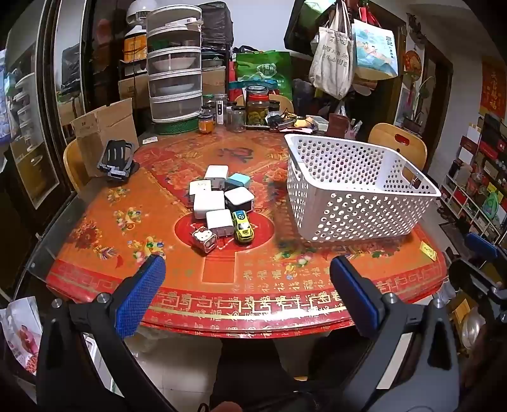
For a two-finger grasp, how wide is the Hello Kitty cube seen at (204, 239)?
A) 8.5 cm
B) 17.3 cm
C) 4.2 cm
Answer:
C
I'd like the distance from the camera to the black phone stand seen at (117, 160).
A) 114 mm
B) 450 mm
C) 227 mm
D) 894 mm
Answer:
B
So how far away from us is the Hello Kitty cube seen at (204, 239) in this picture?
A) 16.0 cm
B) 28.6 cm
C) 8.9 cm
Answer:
B
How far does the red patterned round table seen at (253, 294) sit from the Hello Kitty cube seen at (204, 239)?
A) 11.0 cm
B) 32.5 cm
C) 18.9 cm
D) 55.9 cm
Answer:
A
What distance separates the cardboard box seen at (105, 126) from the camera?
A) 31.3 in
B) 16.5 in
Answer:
B
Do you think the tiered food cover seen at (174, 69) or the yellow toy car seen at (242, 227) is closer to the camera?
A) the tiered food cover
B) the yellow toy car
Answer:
B
